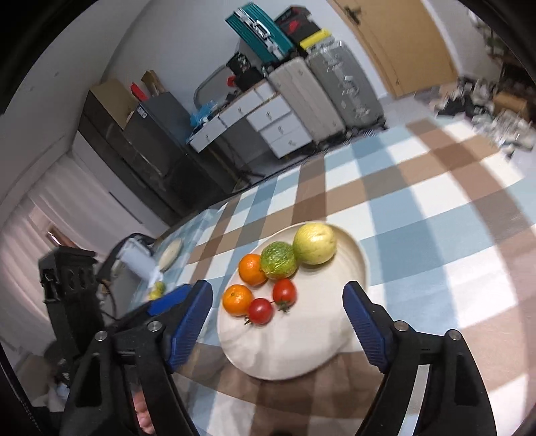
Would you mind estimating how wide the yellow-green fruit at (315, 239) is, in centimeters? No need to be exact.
Roughly 5 centimeters
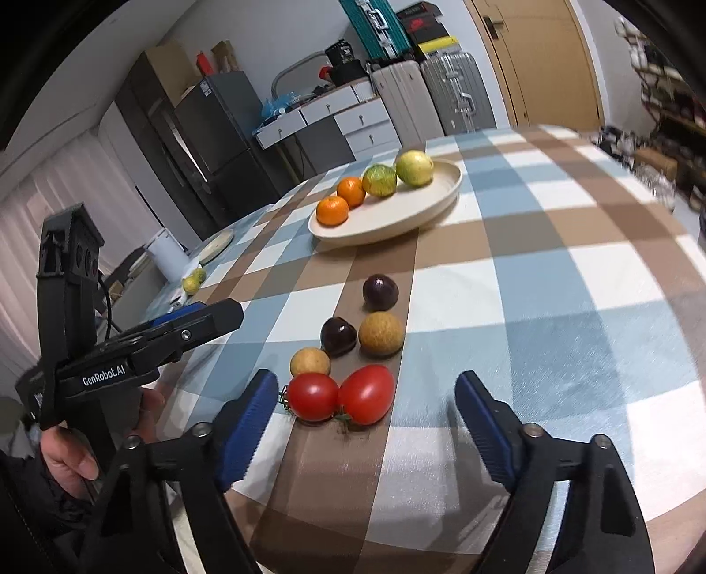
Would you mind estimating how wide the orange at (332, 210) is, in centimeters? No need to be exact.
Roughly 4 centimeters
